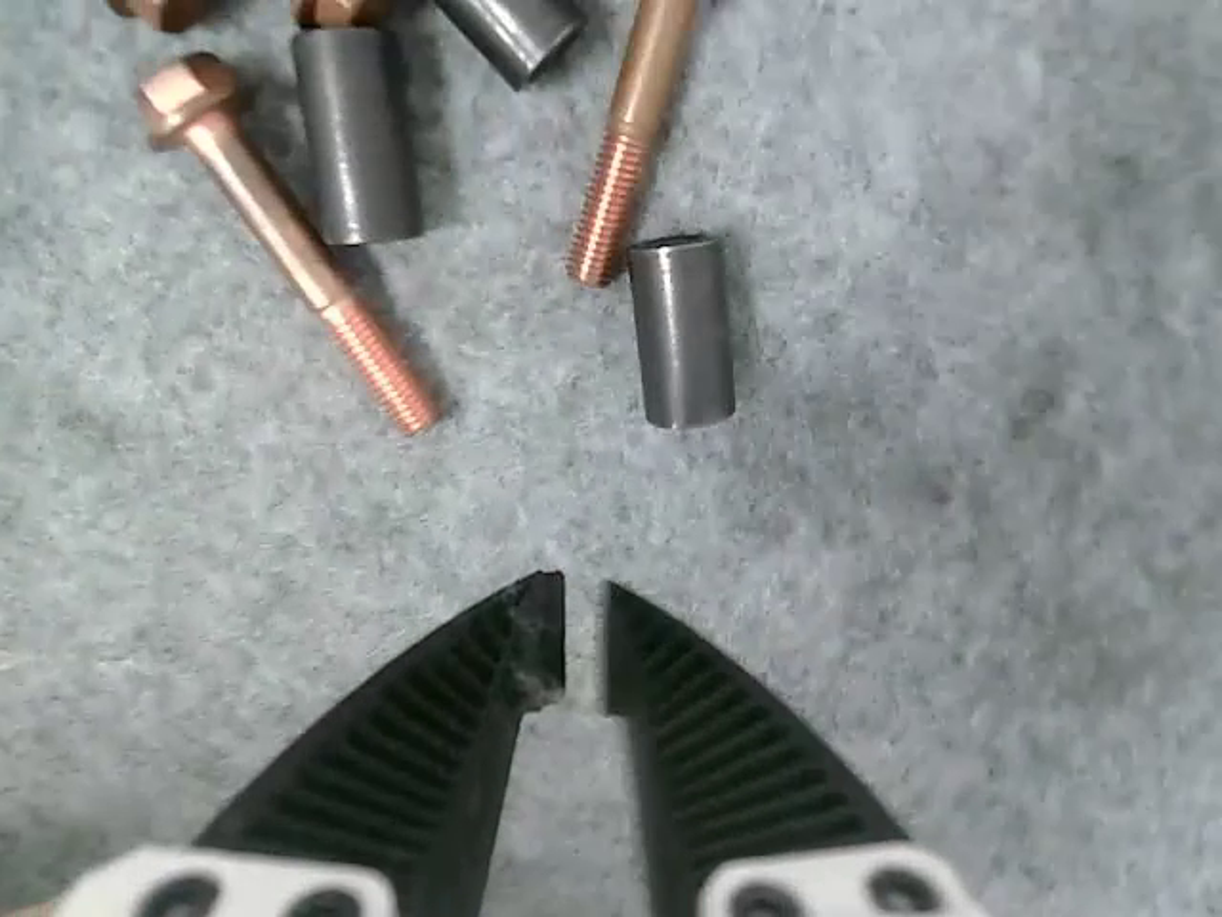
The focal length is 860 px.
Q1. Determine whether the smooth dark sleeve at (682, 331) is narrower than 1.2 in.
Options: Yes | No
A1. Yes

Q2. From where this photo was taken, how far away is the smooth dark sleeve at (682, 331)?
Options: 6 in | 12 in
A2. 6 in

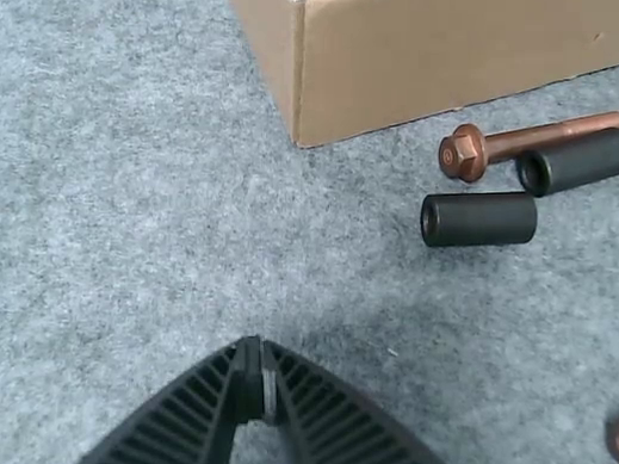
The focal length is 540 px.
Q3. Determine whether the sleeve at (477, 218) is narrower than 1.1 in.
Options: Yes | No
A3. Yes

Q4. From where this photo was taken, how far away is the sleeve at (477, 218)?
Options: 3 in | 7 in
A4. 7 in

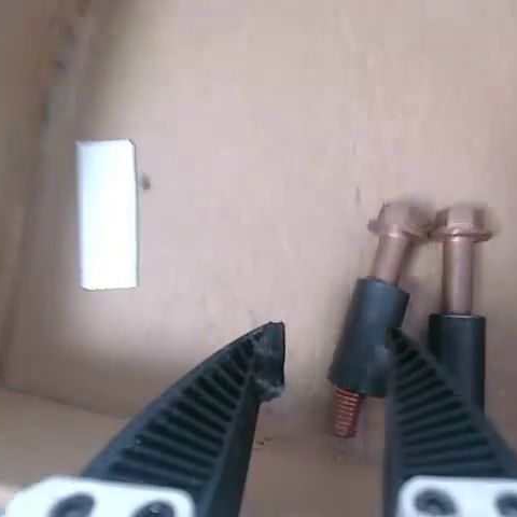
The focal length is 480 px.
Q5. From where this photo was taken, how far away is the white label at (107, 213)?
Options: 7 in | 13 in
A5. 7 in

